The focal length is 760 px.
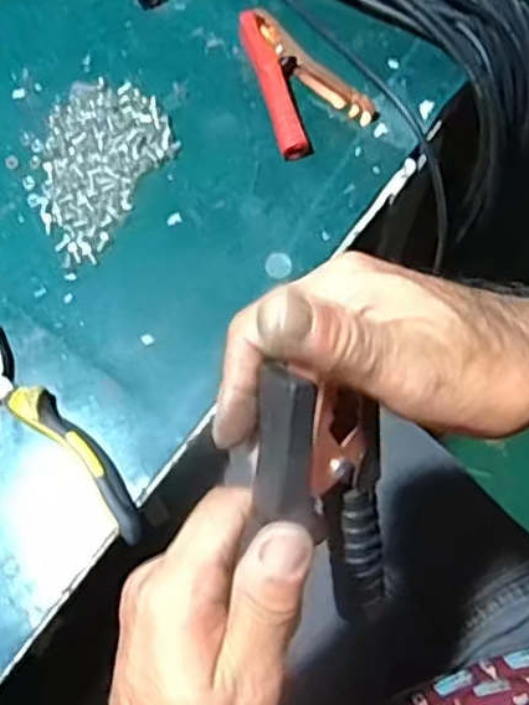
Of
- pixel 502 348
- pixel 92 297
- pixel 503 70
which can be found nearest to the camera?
pixel 502 348

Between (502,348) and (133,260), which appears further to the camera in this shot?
(133,260)

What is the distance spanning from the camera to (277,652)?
279mm

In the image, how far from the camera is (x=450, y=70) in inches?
25.50

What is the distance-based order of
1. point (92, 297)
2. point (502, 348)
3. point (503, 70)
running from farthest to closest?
point (503, 70)
point (92, 297)
point (502, 348)

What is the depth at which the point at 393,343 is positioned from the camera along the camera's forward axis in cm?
25.1

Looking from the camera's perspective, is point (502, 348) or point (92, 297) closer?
point (502, 348)

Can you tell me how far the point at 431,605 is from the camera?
0.512 m

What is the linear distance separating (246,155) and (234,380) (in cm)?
36.8

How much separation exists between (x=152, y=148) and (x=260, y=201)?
100mm

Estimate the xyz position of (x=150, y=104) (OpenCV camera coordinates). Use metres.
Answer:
(-0.096, -0.208, 0.631)

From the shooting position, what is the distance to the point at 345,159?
622 mm

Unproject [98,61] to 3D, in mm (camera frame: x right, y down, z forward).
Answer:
(-145, -254, 654)

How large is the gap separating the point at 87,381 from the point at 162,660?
0.314m

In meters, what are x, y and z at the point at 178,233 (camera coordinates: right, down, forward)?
(-0.069, -0.094, 0.597)

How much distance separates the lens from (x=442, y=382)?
0.834 feet

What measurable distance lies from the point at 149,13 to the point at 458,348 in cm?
54.6

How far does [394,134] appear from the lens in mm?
629

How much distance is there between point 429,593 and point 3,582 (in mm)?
287

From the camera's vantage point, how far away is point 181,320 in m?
0.578

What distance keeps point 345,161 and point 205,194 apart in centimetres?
11.8

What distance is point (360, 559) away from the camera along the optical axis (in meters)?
0.325
